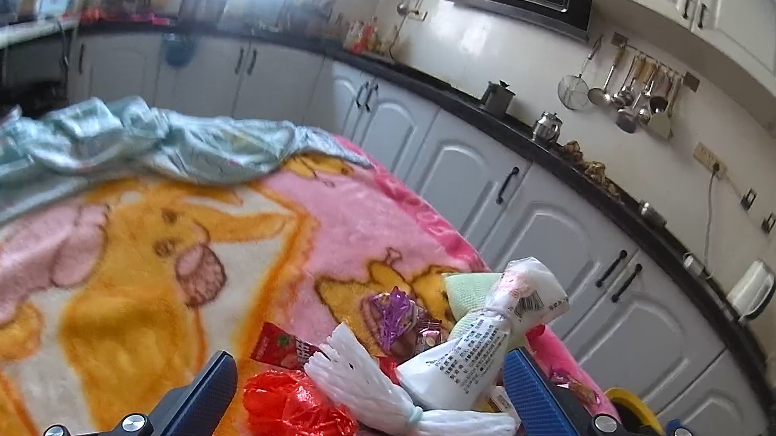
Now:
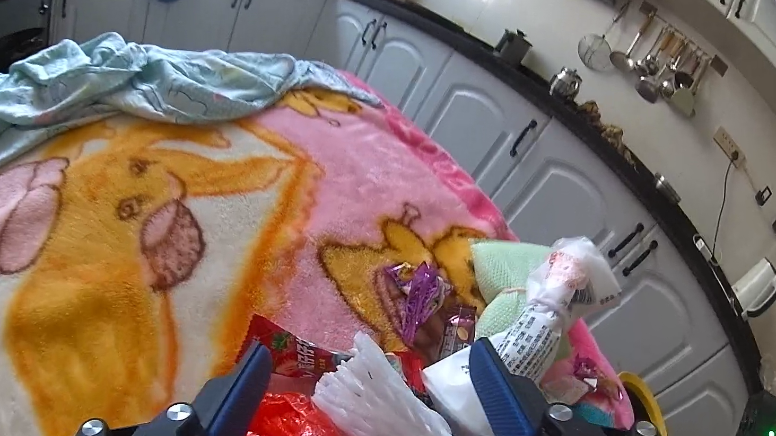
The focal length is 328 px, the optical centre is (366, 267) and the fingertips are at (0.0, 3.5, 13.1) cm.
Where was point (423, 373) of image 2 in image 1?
[396, 370]
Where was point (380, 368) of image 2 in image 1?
[351, 343]
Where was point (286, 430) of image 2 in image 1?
[284, 391]
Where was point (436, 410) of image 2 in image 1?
[401, 387]
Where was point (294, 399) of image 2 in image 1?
[292, 373]
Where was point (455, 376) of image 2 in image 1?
[420, 367]
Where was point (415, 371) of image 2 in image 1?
[390, 368]
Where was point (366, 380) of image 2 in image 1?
[341, 351]
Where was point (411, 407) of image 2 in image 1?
[376, 374]
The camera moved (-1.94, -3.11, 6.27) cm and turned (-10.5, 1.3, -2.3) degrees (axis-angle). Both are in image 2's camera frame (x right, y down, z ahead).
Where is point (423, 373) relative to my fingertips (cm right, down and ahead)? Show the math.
Same point in image 1: (396, 370)
Lens distortion: small
Corrected for the turn = (396, 370) rotated by (10.5, -1.3, 2.3) degrees = (385, 308)
Disparity in y = 308 - 373 = -65 px
Pixels from centre = 308 - 267 = 41 px
Depth = (focal length * move down - pixels from centre * move ahead) / disparity = (328 * (-3.11) - 41 * 6.27) / (-65) = (-1020.08 - 257.07) / (-65) = -1277.15 / (-65) = 19.6 cm
Right of the camera ≈ 3.6 cm
Down from the camera ≈ 6.7 cm
Offset = (right, down, depth) - fingertips = (3.6, 6.7, 19.6) - (0.0, 3.5, 13.1) = (3.6, 3.2, 6.5) cm
Between the fingers? no
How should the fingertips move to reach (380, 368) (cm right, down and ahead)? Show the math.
Same point in image 1: (351, 343)
Lens distortion: small
Corrected for the turn = (351, 343) rotated by (10.5, -1.3, 2.3) degrees = (342, 281)
Disparity in y = 281 - 368 = -87 px
Pixels from centre = 281 - 267 = 14 px
Depth = (focal length * move down - pixels from centre * move ahead) / disparity = (328 * (-3.11) - 14 * 6.27) / (-87) = (-1020.08 - 87.78) / (-87) = -1107.86 / (-87) = 12.7 cm
Right of the camera ≈ 0.6 cm
Down from the camera ≈ 4.1 cm
Offset = (right, down, depth) - fingertips = (0.6, 4.1, 12.7) - (0.0, 3.5, 13.1) = (0.6, 0.6, -0.4) cm
Between the fingers? yes
